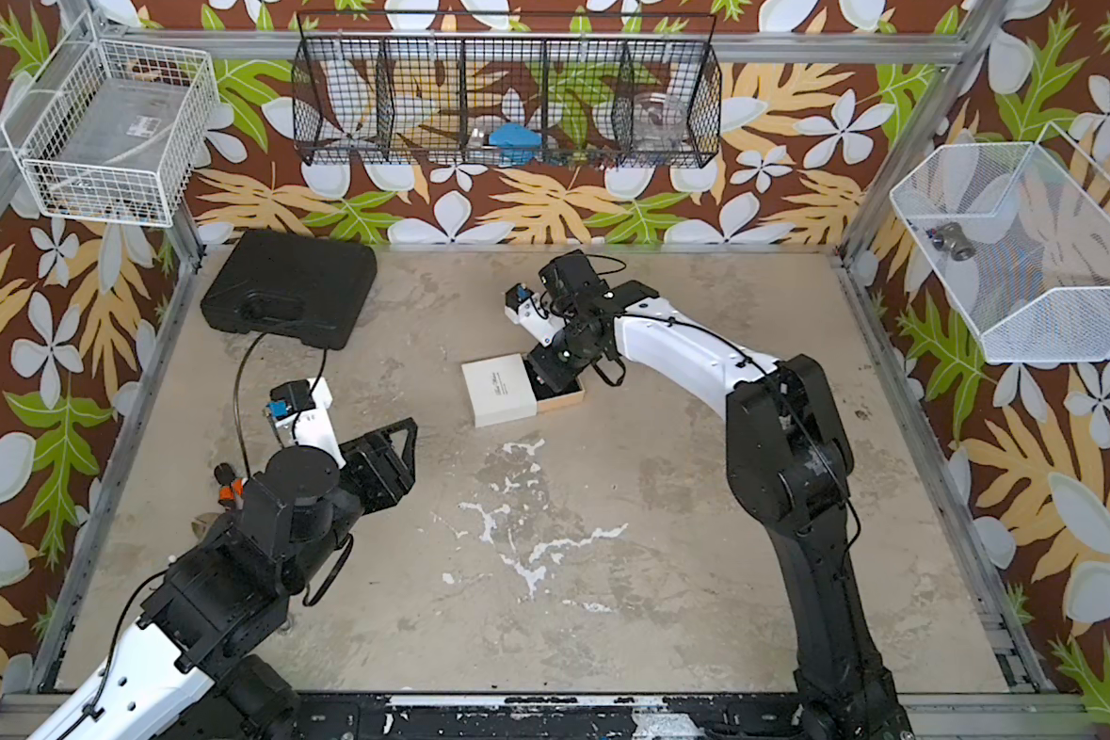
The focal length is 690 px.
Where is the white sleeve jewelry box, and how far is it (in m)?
(499, 388), 1.007 m
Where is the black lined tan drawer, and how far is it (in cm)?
(571, 393), 100.8 cm
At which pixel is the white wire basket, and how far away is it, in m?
(113, 127), 0.868 m
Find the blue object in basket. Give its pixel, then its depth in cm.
(516, 142), 95.6 cm
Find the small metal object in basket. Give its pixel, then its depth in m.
(950, 237), 0.873 m
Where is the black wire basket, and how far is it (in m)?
(421, 87), 0.996 m
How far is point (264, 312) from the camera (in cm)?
109.5
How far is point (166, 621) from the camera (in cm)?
50.1
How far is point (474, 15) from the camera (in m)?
0.929
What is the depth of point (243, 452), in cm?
51.0
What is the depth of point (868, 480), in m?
0.954
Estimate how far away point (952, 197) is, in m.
1.002
